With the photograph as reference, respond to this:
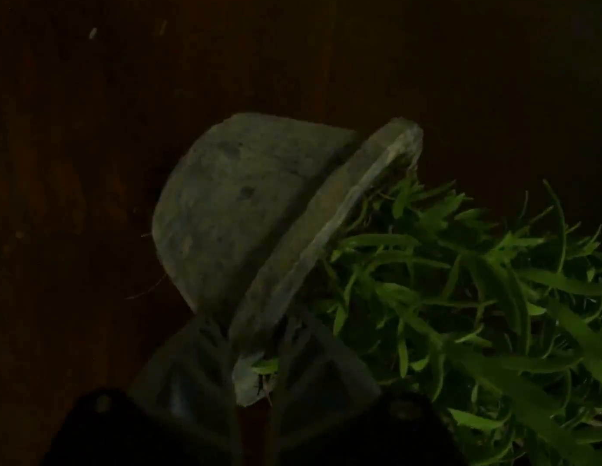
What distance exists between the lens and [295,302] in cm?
10.6

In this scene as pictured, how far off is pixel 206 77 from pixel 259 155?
74 millimetres

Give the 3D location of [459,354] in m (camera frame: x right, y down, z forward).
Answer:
(0.036, 0.028, 0.097)

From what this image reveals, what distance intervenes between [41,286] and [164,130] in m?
0.071

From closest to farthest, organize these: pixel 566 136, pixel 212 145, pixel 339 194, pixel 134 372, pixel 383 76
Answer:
pixel 339 194, pixel 212 145, pixel 134 372, pixel 566 136, pixel 383 76

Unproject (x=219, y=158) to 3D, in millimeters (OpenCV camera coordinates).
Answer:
(-23, -22, 120)

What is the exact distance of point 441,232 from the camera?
0.118 meters

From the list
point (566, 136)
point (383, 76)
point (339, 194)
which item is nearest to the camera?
point (339, 194)

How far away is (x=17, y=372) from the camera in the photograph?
12.4 centimetres

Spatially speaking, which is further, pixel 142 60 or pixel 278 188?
pixel 142 60

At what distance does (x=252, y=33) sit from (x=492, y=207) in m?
0.196

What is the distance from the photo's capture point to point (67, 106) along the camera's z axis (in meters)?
0.114

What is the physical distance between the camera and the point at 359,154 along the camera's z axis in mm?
106

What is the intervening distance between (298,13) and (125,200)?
0.502ft

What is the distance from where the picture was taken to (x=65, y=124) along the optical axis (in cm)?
11.5

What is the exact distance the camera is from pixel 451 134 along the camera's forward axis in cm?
28.1

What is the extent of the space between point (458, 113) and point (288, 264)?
0.732 ft

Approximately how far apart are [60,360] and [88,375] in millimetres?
18

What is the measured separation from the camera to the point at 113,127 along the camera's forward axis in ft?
0.436

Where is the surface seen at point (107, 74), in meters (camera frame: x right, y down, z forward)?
(-0.061, -0.050, 0.124)

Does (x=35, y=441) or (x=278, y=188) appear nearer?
(x=278, y=188)

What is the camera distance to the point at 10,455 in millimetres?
129

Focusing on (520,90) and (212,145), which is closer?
(212,145)
